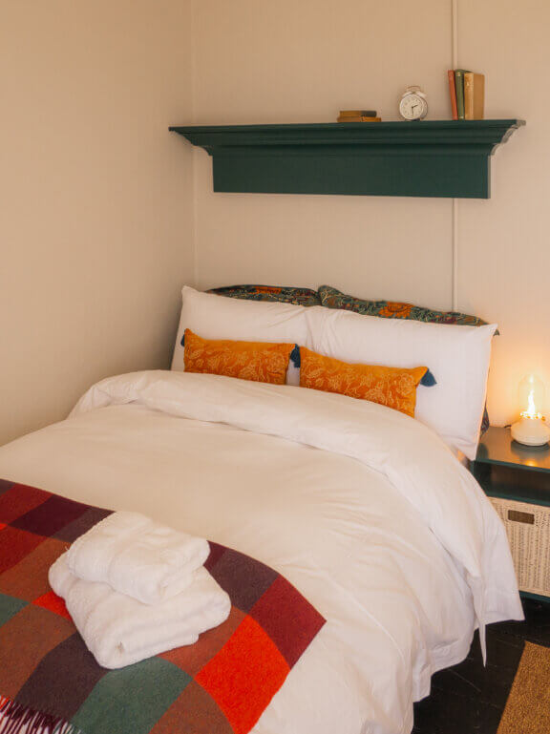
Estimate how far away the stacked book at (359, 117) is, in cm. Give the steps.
Edges: (337, 118), (380, 118)
Real size ~ 16.4 cm
Size in pixels = 380 - 337 = 43 px
Focal length ~ 800 px
Depth = focal length * real size / size in pixels = 800 * 16.4 / 43 = 305.1 cm
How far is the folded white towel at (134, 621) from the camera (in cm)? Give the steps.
Edges: (53, 590), (231, 605)
Real size ~ 34.6 cm
Size in pixels = sqrt((231 - 53)**2 + (605 - 590)**2) = 179 px
Depth = focal length * real size / size in pixels = 800 * 34.6 / 179 = 154.6 cm
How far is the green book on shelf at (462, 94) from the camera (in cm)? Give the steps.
Edges: (462, 69), (459, 119)
Real size ~ 17.3 cm
Size in pixels = sqrt((462 - 459)**2 + (119 - 69)**2) = 50 px
Depth = focal length * real size / size in pixels = 800 * 17.3 / 50 = 276.8 cm
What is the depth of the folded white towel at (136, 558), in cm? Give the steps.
Edges: (75, 540), (189, 583)
Real size ~ 24.7 cm
Size in pixels = sqrt((189 - 75)**2 + (583 - 540)**2) = 122 px
Depth = focal length * real size / size in pixels = 800 * 24.7 / 122 = 162.0 cm
